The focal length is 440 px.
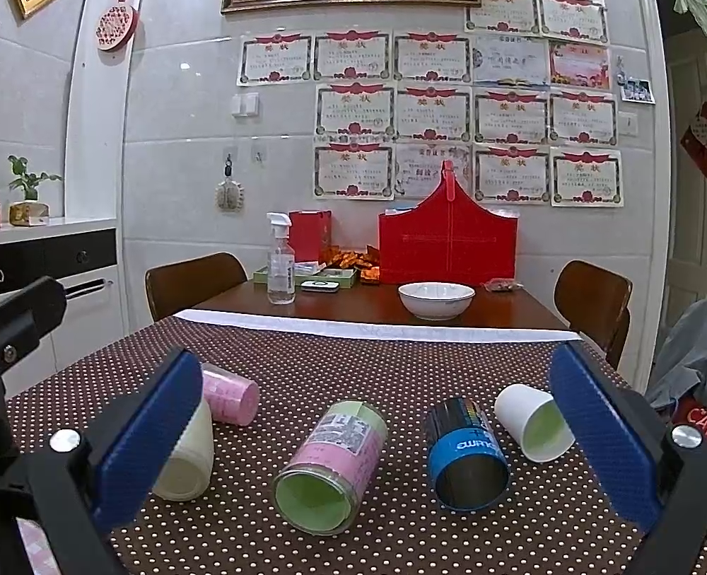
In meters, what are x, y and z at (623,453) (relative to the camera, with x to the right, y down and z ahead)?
(0.055, 0.037, 0.074)

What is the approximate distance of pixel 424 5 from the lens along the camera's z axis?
1.28 m

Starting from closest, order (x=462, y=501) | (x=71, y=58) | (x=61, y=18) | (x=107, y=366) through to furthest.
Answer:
1. (x=462, y=501)
2. (x=107, y=366)
3. (x=61, y=18)
4. (x=71, y=58)

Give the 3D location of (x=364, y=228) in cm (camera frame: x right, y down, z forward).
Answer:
(3.7, -20.1, 147.8)

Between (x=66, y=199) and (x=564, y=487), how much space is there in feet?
6.60

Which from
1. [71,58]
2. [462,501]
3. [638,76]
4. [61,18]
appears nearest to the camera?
[462,501]

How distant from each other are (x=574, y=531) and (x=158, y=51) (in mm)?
1898

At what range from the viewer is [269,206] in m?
1.51

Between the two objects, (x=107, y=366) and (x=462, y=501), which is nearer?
(x=462, y=501)

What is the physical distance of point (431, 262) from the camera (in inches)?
50.33

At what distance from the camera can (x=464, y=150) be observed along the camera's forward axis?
1378 millimetres

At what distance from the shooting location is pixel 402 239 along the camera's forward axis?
128.4 cm

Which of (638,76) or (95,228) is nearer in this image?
(638,76)

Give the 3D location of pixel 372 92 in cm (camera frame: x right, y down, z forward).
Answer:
(6.3, -65.8, 138.0)

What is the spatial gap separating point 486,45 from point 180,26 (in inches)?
46.80

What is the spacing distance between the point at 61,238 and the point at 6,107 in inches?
23.97

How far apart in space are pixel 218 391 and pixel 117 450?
1.358 ft

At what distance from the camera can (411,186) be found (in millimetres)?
1428

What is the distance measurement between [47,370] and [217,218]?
0.85 meters

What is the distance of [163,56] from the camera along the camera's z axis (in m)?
1.46

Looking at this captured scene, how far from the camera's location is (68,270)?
1.33 metres

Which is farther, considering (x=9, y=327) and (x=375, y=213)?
(x=375, y=213)

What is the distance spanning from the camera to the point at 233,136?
1.48 metres
